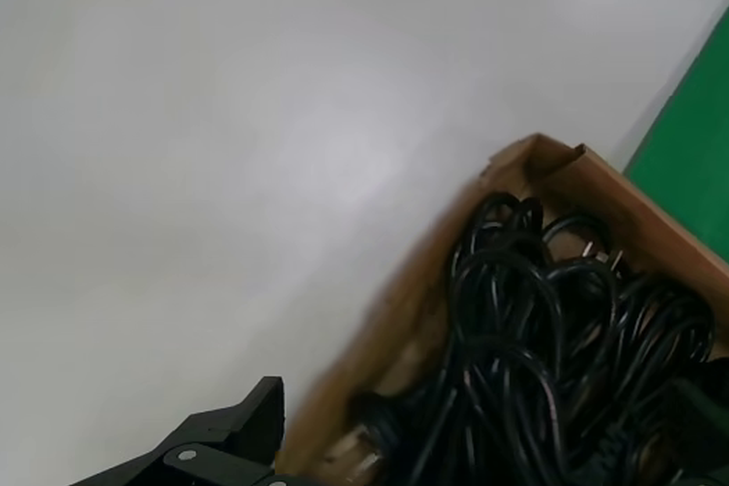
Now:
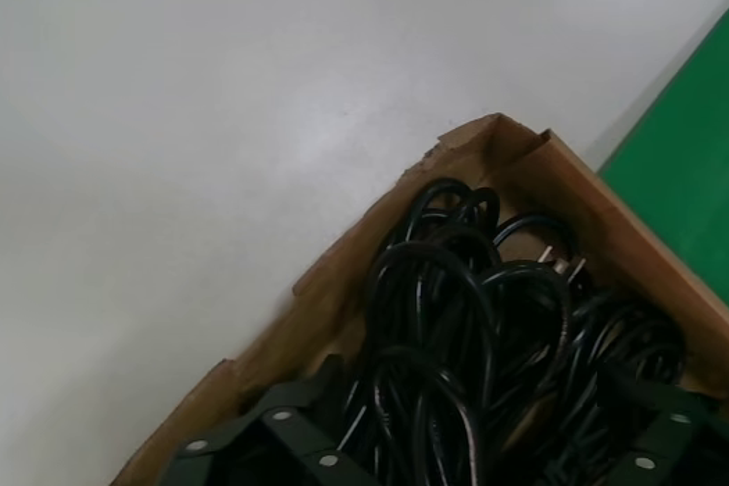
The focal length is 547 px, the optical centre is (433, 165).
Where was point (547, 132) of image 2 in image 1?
[581, 146]
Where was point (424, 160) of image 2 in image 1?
[480, 179]
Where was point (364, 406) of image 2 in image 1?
[454, 389]
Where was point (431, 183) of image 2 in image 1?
[486, 198]
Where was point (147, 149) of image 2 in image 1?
[239, 190]
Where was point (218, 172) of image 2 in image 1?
[300, 205]
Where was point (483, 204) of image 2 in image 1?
[529, 213]
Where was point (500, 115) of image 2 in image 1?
[539, 135]
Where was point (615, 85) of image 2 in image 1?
[629, 94]
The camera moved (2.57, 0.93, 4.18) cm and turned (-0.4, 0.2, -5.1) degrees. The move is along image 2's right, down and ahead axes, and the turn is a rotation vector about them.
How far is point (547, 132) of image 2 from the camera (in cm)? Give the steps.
Match in image 1: (581, 146)
Lens distortion: small
Corrected for the turn = (581, 146) rotated by (0.4, -0.2, 5.1) degrees = (580, 155)
Disparity in x = 580 - 547 = 33 px
Pixels from centre = 580 - 433 = 147 px
Depth = (focal length * move right - pixels from centre * move ahead) / disparity = (547 * 2.57 - 147 * 4.18) / 33 = (1405.79 - 614.46) / 33 = 791.33 / 33 = 24.0 cm
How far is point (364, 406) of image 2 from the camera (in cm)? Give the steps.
Match in image 1: (454, 389)
Lens distortion: small
Corrected for the turn = (454, 389) rotated by (0.4, -0.2, 5.1) degrees = (432, 385)
Disparity in x = 432 - 364 = 68 px
Pixels from centre = 432 - 433 = -1 px
Depth = (focal length * move right - pixels from centre * move ahead) / disparity = (547 * 2.57 - (-1) * 4.18) / 68 = (1405.79 - (-4.18)) / 68 = 1409.97 / 68 = 20.7 cm
